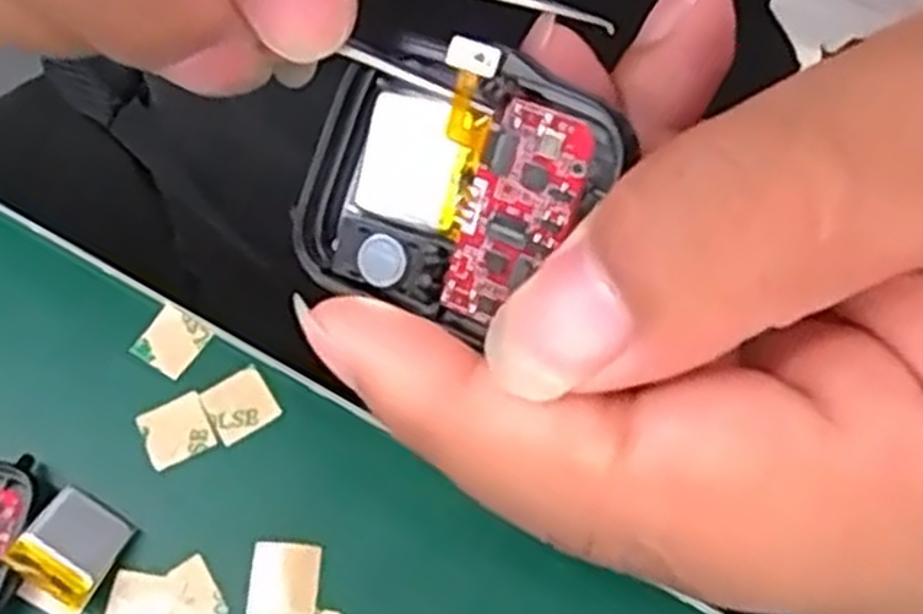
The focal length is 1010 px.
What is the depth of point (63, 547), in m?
0.218
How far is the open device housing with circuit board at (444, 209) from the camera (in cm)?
13.8
